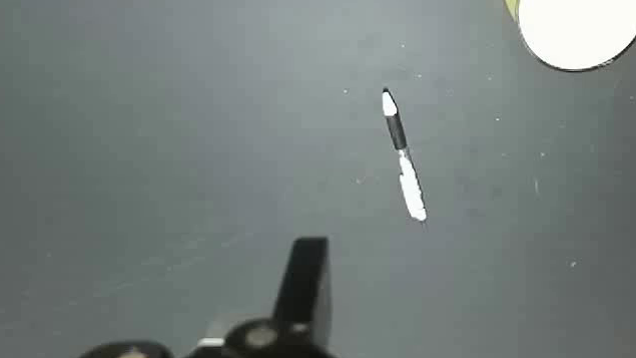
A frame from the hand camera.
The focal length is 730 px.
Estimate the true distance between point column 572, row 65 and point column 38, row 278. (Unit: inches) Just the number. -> 21.1
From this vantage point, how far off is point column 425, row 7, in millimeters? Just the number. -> 596
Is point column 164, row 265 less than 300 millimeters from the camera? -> No.
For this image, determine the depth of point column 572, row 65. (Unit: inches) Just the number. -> 20.6
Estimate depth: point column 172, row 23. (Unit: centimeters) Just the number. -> 61.4
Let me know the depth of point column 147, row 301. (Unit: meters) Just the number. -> 0.751
